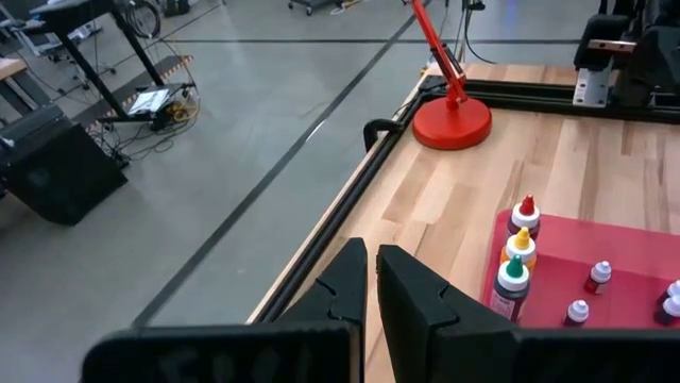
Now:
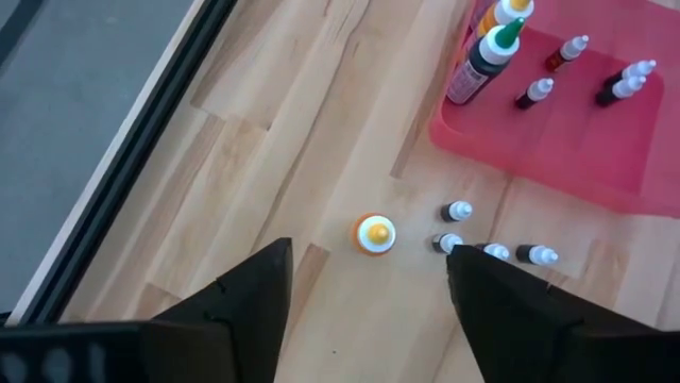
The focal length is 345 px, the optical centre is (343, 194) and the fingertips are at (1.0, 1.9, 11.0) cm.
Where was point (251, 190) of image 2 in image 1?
out of view
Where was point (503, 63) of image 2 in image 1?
[522, 289]
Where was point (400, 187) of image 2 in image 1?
out of view
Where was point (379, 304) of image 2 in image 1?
out of view
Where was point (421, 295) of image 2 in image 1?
out of view
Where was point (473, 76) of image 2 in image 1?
[502, 302]
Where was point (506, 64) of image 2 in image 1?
[526, 290]
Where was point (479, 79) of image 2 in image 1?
[508, 304]
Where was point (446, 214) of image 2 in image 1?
out of view
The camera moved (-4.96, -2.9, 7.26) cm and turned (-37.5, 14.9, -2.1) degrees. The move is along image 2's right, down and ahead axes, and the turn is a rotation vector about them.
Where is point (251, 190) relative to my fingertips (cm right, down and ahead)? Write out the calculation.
Match in image 1: out of view, so can't triangulate
Depth ≈ 34.7 cm
Right of the camera = (x − centre x) × depth / focal length = (251 − 343) × 34.7 / 345 = -9.3 cm
Down from the camera = (y − centre y) × depth / focal length = (190 − 194) × 34.7 / 345 = -0.4 cm
Offset = (right, down, depth) − fingertips = (-9.3, -0.4, 34.7) − (1.0, 1.9, 11.0) = (-10.3, -2.3, 23.7) cm
Between the fingers? no
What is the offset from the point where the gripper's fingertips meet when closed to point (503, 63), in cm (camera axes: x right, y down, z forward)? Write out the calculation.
Match in image 1: (522, 289)
Lens distortion: small
Corrected for the turn = (522, 289) rotated by (37.5, -14.9, 2.1) degrees = (422, 59)
Parallax in x = 422 − 503 = -81 px
Pixels from centre = 422 − 343 = 79 px
Depth = (focal length × move right − pixels from centre × move ahead) / parallax = (345 × (-4.96) − 79 × 7.26) / (-81) = (-1711.2 − 573.54) / (-81) = -2284.74 / (-81) = 28.2 cm
Right of the camera ≈ 13.2 cm
Down from the camera ≈ -10.8 cm
Offset = (right, down, depth) − fingertips = (13.2, -10.8, 28.2) − (1.0, 1.9, 11.0) = (12.2, -12.7, 17.2) cm
Between the fingers? no
